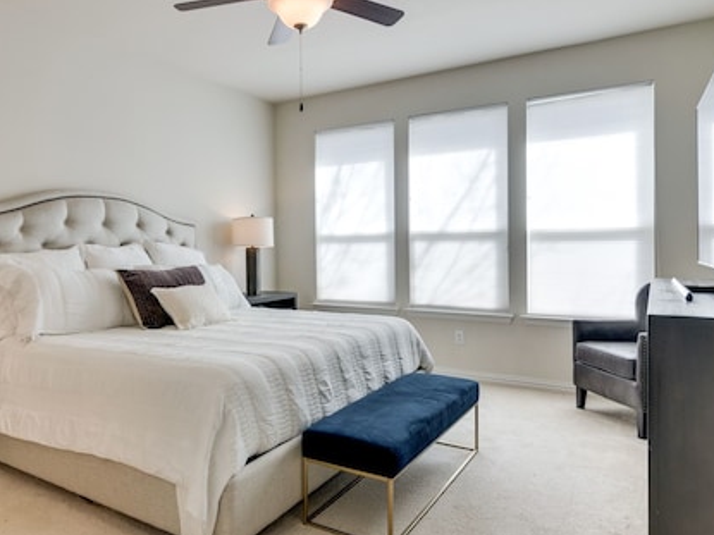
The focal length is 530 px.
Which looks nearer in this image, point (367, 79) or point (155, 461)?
point (155, 461)

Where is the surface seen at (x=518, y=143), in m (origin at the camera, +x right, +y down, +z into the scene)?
(1.28, -1.01, 4.45)

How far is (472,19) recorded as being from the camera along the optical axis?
365 centimetres

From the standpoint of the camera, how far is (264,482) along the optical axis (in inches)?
78.6

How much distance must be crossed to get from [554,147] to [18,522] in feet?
13.9

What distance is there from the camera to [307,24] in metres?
2.43

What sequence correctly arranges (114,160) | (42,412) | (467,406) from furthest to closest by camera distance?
(114,160) > (467,406) > (42,412)

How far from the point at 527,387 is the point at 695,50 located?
2.70m

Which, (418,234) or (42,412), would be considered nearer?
(42,412)

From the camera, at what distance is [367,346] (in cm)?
284

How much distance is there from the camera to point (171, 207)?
4.35 m

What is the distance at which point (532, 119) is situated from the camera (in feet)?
14.5

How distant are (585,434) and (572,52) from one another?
9.20 feet

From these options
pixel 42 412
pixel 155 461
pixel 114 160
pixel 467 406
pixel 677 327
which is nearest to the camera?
pixel 677 327

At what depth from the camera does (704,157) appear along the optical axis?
8.39 feet

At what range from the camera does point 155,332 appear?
2.91 meters

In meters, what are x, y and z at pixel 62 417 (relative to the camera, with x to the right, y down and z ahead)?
(-1.31, 0.66, 2.24)

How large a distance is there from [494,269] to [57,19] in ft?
12.4

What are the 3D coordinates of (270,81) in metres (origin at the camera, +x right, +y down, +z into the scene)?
(-0.81, -1.72, 4.81)

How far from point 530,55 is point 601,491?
10.6 ft

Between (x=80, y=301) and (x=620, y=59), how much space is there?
408 cm

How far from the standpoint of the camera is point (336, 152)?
207 inches

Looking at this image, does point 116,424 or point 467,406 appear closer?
point 116,424
